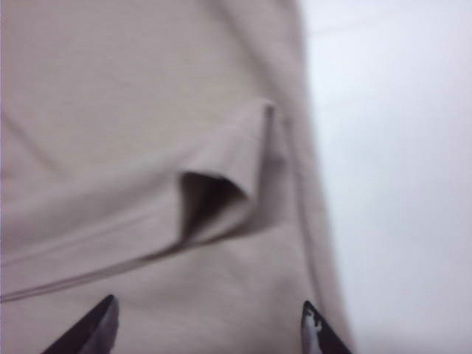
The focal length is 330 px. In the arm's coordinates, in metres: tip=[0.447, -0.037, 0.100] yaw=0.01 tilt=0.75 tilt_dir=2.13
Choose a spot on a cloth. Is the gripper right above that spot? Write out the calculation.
Cloth: pixel (161, 189)
Spot straight below the gripper: (282, 267)
Error right in the picture ≈ -0.067 m
Error up in the picture ≈ 0.035 m
Picture right, in the arm's axes = (cos(yaw), sin(yaw)) = (cos(0.01), sin(0.01)) = (1.000, 0.010)
Picture up, in the arm's axes = (-sin(yaw), cos(yaw)) = (-0.010, 1.000)
Move = error right × picture right + error up × picture up = -0.067 × (1.000, 0.010) + 0.035 × (-0.010, 1.000) = (-0.067, 0.034) m
Goal = tip + move = (0.447, -0.037) + (-0.067, 0.034) = (0.380, -0.003) m
Length of the move = √((-0.067)² + 0.034²) = 0.075 m
Lined up (within 0.02 m)? 0.075 ≥ 0.02, so no
